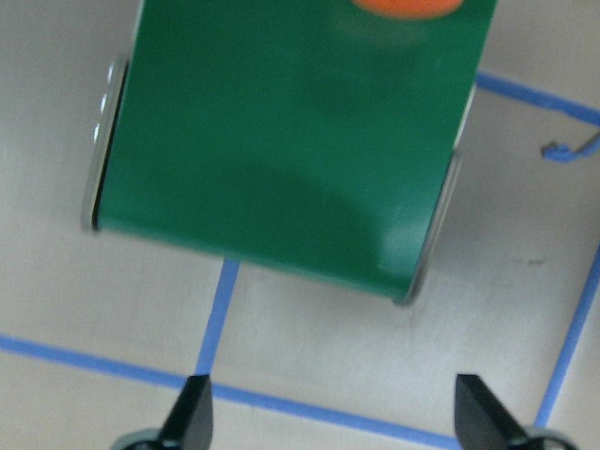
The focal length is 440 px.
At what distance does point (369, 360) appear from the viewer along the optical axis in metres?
0.294

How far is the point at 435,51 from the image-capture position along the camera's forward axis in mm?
200

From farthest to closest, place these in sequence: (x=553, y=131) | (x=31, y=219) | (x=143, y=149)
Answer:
(x=553, y=131)
(x=31, y=219)
(x=143, y=149)

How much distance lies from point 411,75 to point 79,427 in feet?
0.947

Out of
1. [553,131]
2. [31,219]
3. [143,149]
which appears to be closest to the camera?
[143,149]

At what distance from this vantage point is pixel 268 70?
0.640 ft

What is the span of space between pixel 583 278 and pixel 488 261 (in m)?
0.071

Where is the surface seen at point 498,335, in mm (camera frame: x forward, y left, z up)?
(300, -136, -76)

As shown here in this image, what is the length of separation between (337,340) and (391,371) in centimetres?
4.4

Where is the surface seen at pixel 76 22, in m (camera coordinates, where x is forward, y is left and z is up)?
(0.252, 0.128, 0.116)

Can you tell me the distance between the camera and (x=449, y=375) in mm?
300

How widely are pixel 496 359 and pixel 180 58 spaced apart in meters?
0.273

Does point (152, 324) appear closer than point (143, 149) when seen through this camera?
No

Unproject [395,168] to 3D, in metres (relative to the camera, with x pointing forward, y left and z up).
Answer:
(0.206, -0.045, 0.027)

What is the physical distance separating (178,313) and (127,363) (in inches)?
1.78

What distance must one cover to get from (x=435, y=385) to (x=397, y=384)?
2.7 centimetres

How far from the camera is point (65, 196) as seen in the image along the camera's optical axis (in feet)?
0.865

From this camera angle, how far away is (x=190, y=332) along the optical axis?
28.1 centimetres

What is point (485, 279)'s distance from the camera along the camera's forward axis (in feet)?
0.964

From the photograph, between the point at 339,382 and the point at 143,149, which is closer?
the point at 143,149

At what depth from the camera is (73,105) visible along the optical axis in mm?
258

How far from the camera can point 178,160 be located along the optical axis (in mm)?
197

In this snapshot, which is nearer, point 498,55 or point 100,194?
point 100,194
